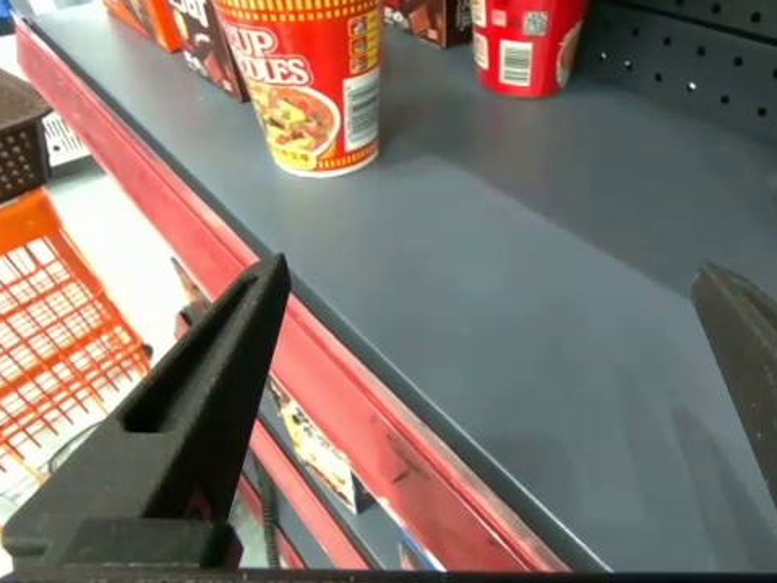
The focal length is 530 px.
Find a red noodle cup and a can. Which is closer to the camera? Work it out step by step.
Red noodle cup: pixel (526, 28), depth ≈ 37.0 cm
Can: pixel (302, 41), depth ≈ 26.6 cm
Compare the depths: 26.6 < 37.0
Answer: can
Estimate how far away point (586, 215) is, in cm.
30.8
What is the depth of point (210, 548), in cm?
6.1
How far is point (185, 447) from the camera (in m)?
0.075
